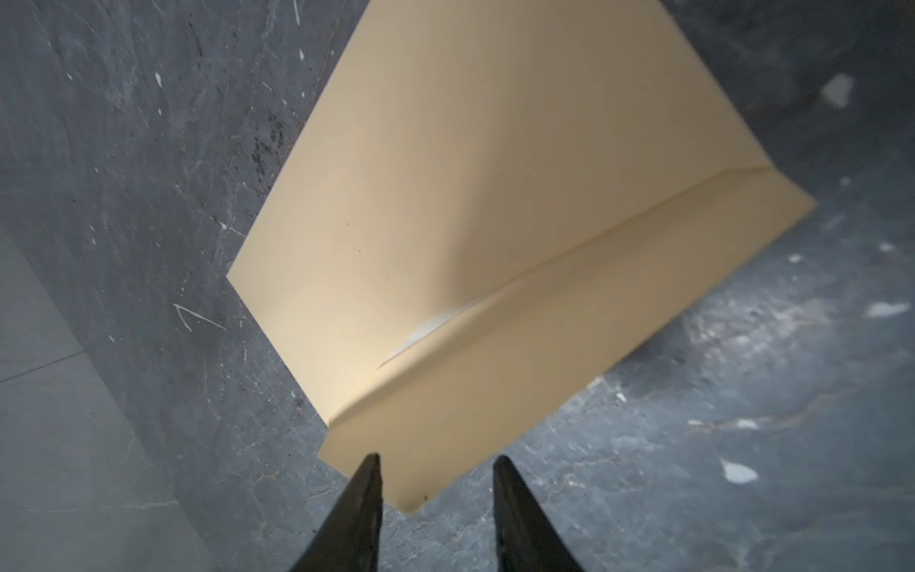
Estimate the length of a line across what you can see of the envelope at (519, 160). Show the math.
Actual size ≈ 21.8 cm
Edges: (276, 349), (681, 36)
Apparent size = √((681 - 276)² + (349 - 36)²) = 512 px
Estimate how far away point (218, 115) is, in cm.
16.0
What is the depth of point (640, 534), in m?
0.119
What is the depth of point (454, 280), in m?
0.124
